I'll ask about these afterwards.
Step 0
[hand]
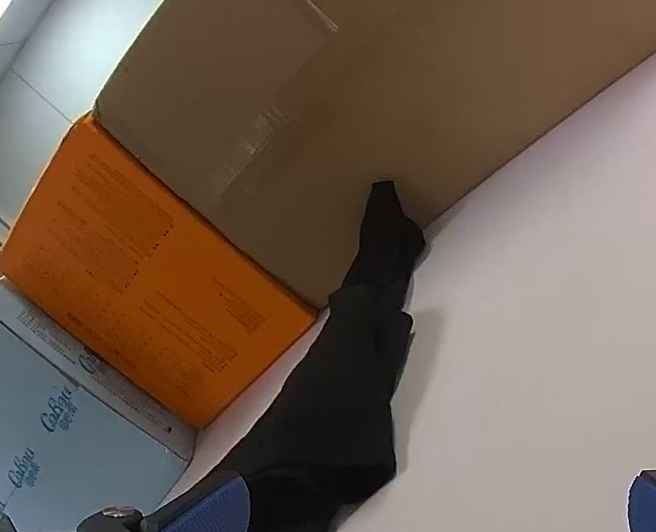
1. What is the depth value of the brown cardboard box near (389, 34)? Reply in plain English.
It's roughly 422 mm from the lens.
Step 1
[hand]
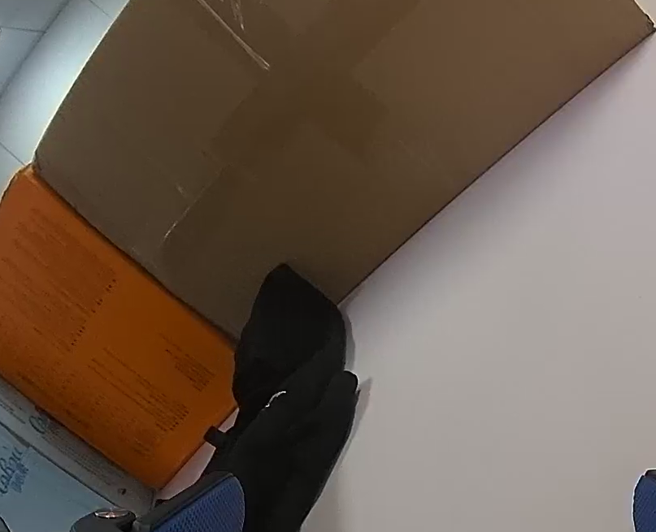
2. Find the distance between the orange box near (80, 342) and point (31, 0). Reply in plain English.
The distance is about 3660 mm.
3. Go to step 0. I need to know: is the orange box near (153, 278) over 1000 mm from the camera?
No
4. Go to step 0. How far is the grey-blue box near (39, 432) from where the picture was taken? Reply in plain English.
Maybe 574 mm.
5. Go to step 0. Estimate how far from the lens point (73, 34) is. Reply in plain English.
That's 3794 mm.
